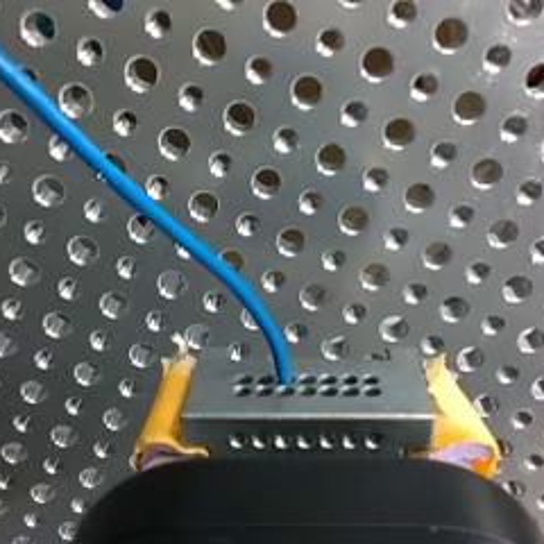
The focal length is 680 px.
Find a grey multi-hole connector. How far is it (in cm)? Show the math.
Pixel: (352, 411)
Edges: (189, 402), (429, 402)
Size in the image = 429 - 189 = 240 px
Actual size ≈ 3.9 cm
Distance from the camera = focal length × actual size / size in the image = 680 × 3.9 / 240 = 11.1 cm
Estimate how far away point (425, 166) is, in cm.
19.7
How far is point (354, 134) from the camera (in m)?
0.193
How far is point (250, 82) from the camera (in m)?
0.187
